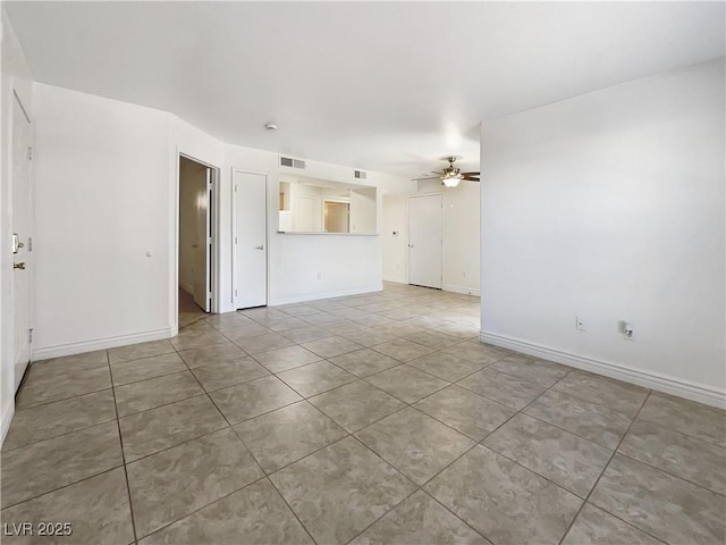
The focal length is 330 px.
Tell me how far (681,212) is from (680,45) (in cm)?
111

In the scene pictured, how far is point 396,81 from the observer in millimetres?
2764

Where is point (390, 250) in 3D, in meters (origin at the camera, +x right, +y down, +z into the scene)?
(0.73, -0.58, 8.72)

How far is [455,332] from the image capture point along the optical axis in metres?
4.09

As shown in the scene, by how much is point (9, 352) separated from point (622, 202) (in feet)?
14.7

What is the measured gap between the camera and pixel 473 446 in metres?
1.83

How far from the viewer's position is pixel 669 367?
2.52m

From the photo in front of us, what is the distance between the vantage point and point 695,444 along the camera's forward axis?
1880mm

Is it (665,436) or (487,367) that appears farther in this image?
(487,367)

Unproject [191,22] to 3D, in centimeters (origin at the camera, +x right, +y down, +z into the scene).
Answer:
(-106, -154, 204)

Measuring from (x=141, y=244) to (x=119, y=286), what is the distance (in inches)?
18.3

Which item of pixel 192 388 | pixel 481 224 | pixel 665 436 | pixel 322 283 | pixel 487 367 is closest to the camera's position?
pixel 665 436

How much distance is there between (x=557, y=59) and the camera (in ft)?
7.82

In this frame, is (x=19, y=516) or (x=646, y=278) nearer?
(x=19, y=516)

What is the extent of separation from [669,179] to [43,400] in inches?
187

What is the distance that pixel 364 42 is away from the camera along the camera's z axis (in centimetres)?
222

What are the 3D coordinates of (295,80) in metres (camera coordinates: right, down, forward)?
(-0.56, -1.61, 2.77)

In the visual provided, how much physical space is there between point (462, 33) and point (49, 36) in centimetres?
273

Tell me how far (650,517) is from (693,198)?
2.21 metres

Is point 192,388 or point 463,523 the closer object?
point 463,523

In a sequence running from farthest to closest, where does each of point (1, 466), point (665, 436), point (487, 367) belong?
1. point (487, 367)
2. point (665, 436)
3. point (1, 466)

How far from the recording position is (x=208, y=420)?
6.75ft

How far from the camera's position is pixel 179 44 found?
229cm
